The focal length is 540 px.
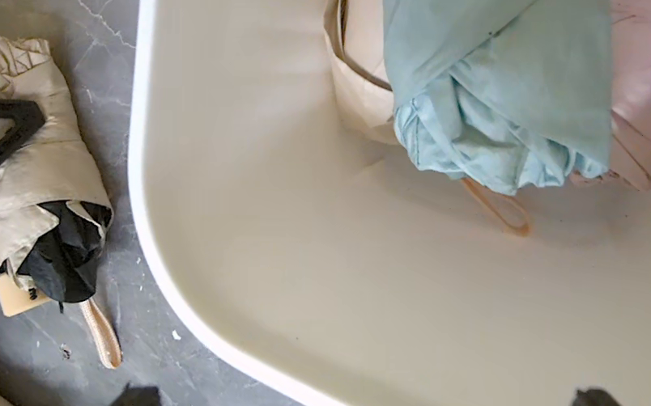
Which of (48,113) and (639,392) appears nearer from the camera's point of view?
(639,392)

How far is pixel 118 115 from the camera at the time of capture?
1.179 feet

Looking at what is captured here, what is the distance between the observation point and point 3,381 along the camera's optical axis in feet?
1.51

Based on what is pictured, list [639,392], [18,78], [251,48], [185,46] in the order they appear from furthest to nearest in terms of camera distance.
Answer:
[18,78], [251,48], [185,46], [639,392]

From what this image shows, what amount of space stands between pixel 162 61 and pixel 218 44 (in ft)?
0.08

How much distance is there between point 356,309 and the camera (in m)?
0.18

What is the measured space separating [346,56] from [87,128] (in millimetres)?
233

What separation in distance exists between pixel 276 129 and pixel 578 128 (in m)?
0.11

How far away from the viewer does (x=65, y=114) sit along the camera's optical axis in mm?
356

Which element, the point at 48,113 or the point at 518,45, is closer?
the point at 518,45

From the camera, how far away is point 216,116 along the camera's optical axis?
0.591ft

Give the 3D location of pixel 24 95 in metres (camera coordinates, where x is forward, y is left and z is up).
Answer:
(0.339, 0.184, 0.063)

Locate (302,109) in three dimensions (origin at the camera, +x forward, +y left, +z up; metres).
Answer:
(0.222, 0.009, 0.037)

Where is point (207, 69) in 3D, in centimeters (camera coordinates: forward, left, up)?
(17.2, 3.7, 4.0)

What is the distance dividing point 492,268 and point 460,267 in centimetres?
1.4

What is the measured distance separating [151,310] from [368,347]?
24.6 centimetres

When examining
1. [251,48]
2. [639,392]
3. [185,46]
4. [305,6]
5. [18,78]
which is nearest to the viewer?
[639,392]

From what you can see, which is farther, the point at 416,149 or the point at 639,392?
the point at 416,149

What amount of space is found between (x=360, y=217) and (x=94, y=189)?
207mm

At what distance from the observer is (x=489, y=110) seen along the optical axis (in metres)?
0.15

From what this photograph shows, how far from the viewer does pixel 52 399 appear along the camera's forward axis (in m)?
0.44

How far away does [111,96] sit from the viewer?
359mm

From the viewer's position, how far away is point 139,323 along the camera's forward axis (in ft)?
1.25
